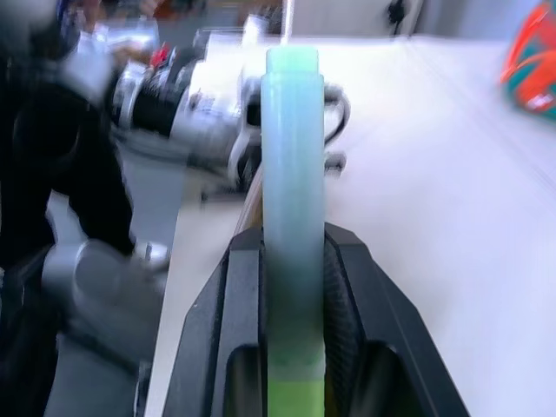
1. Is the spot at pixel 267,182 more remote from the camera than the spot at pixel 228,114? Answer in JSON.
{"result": false}
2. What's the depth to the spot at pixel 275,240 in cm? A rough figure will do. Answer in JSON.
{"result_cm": 8}
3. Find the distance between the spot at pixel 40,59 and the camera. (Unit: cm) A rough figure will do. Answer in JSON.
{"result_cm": 28}
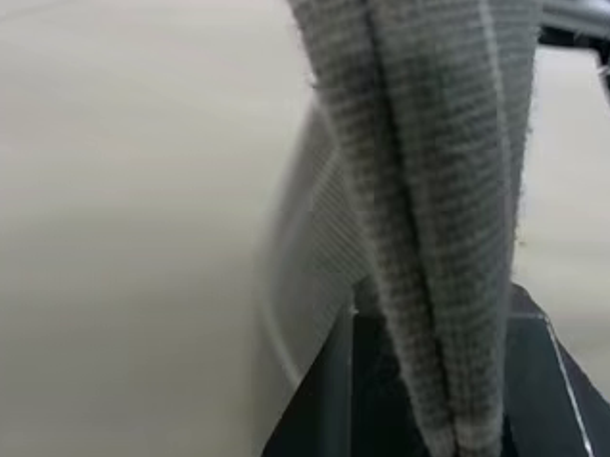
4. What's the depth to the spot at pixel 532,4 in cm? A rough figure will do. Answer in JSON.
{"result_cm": 6}
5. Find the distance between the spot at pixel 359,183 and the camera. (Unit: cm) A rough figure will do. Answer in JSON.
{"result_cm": 6}
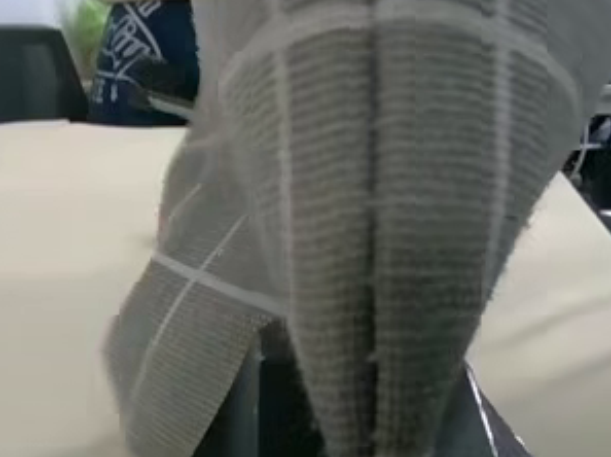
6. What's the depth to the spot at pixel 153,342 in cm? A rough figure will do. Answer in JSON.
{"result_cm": 13}
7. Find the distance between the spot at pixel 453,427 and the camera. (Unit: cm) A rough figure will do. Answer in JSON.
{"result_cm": 7}
